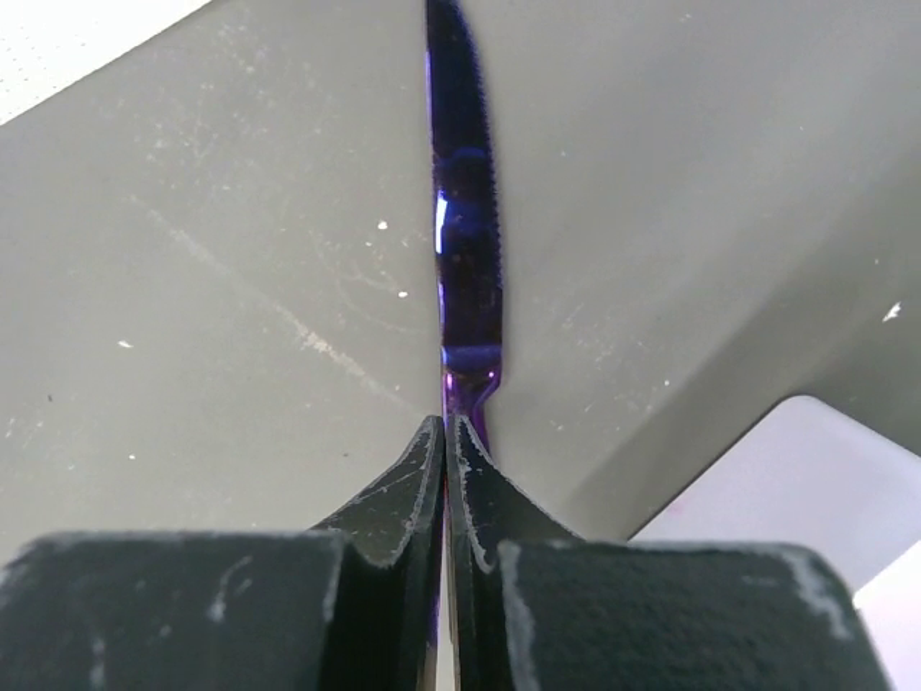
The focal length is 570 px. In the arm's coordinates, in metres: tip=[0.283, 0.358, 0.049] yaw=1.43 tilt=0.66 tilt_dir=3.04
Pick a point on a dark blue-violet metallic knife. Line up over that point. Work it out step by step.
Dark blue-violet metallic knife: pixel (468, 248)
Spot straight below the gripper: (450, 394)
Offset right in the image ≈ 0.005 m
Offset up in the image ≈ 0.045 m
Image right, in the arm's axes = (cos(yaw), sin(yaw)) = (cos(1.43), sin(1.43)) = (0.140, 0.990)
Image up, in the arm's axes = (-sin(yaw), cos(yaw)) = (-0.990, 0.140)
Move = offset right * image right + offset up * image up = 0.005 * (0.140, 0.990) + 0.045 * (-0.990, 0.140) = (-0.044, 0.011) m
New position = tip + move = (0.283, 0.358) + (-0.044, 0.011) = (0.239, 0.369) m
Length of the move = sqrt((-0.044)^2 + 0.011^2) = 0.045 m
Lined up before the move (within 0.02 m)? 0.045 >= 0.02, so no
